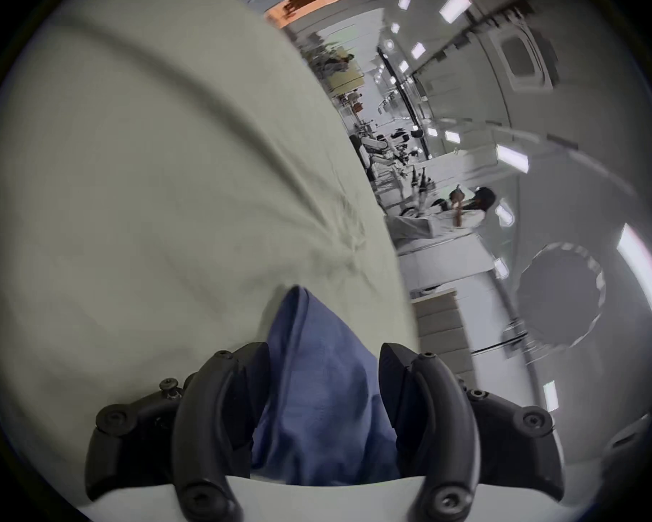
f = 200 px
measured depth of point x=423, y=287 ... 286.0 cm
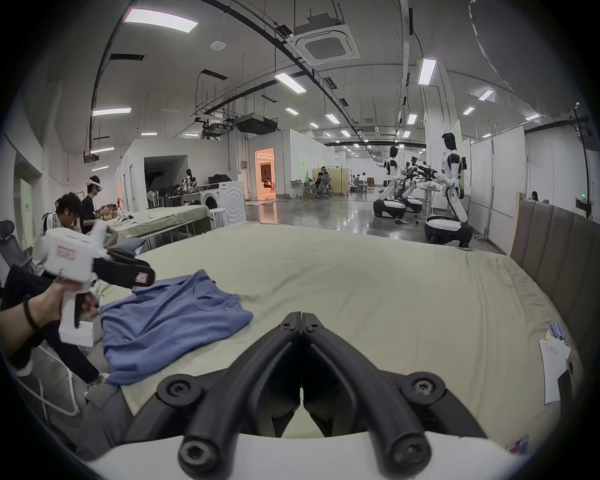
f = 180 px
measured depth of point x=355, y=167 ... 770.5 cm
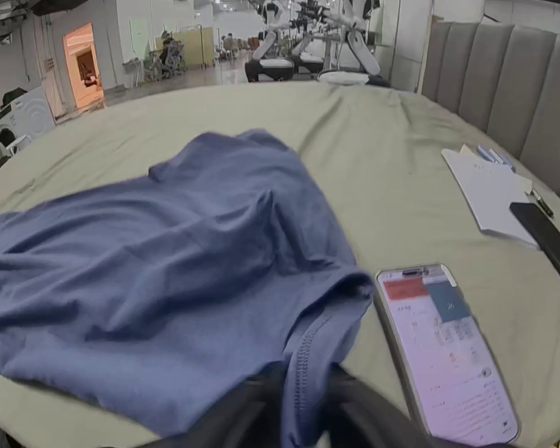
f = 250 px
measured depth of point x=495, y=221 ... 23.7 cm
